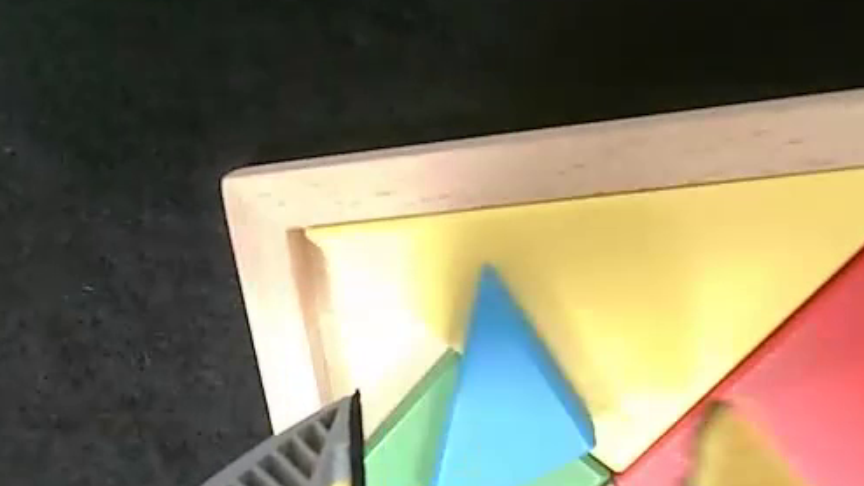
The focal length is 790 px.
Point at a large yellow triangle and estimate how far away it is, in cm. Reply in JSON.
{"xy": [648, 291], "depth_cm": 12.8}
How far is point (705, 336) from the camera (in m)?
0.130
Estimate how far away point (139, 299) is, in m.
0.147
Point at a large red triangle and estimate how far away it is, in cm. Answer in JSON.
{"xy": [838, 380], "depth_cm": 12.8}
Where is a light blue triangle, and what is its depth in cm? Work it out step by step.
Position in the image: (516, 423)
Edge pixels: (453, 394), (592, 428)
Apparent size = √((592 − 453)² + (428 − 394)²) = 143 px
Real size ≈ 2.4 cm
Depth = focal length × real size / apparent size = 790 × 2.4 / 143 = 13.3 cm
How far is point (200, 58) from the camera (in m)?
0.130
